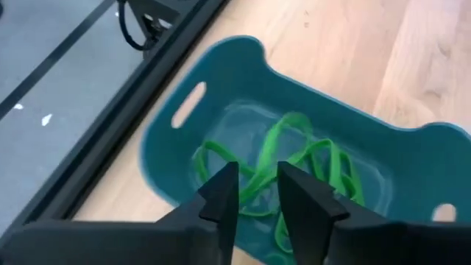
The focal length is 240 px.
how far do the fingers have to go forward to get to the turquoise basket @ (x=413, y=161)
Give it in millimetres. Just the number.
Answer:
31
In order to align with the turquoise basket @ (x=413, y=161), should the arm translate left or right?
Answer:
right
